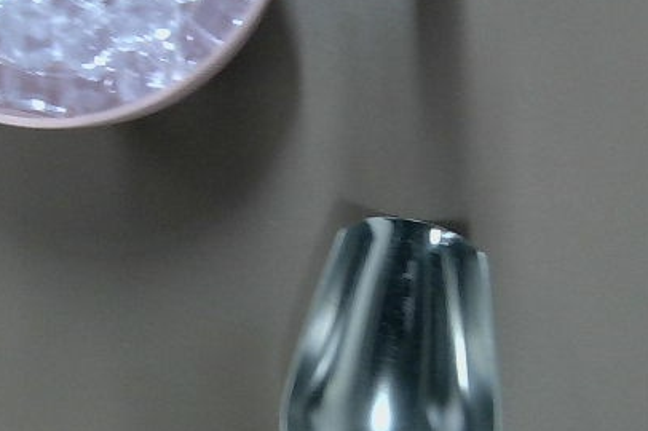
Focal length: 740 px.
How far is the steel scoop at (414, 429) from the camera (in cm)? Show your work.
Real span ≈ 9.9 cm
Edge pixels: (281, 429), (500, 429)
Span in pixels = 500 − 281 = 219 px
Depth = focal length × real span ÷ span in pixels = 740 × 9.9 ÷ 219 = 33.5 cm
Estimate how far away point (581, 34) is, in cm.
35.7
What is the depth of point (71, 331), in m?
0.379
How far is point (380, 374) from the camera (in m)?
0.331
